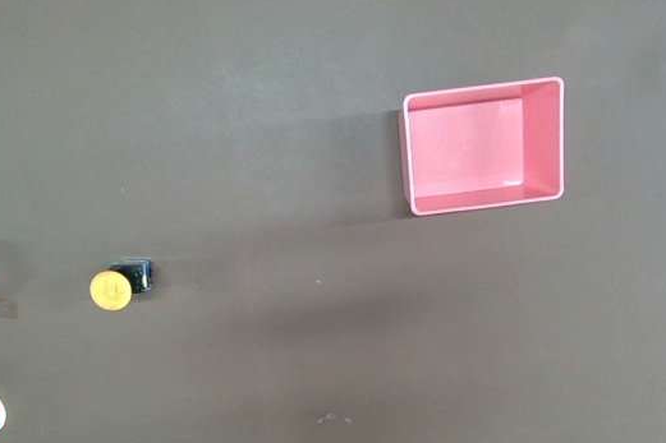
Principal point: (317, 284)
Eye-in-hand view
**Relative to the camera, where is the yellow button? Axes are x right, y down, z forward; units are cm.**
(-19.5, 0.5, 46.8)

